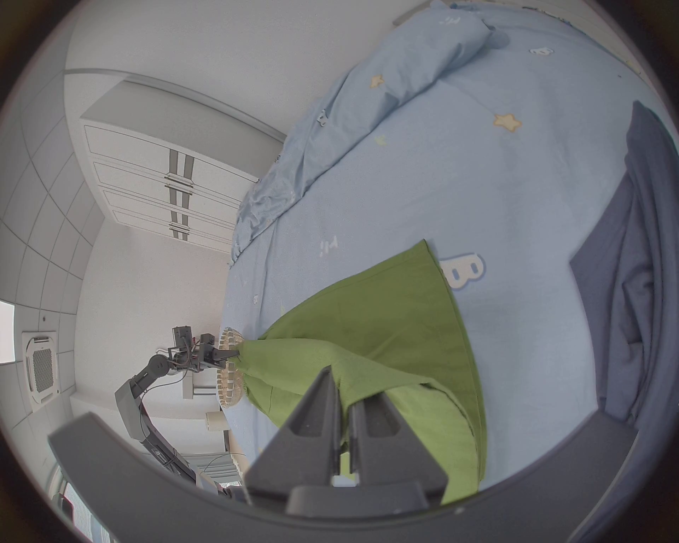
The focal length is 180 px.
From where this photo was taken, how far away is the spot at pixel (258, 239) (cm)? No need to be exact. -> 76 cm
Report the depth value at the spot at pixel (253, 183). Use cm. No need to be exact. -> 116 cm
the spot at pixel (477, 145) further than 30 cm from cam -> No
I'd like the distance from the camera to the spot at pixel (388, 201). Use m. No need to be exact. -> 0.26 m
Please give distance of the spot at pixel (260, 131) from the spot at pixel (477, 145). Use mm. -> 1626 mm
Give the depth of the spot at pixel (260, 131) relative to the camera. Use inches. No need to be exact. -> 46 in
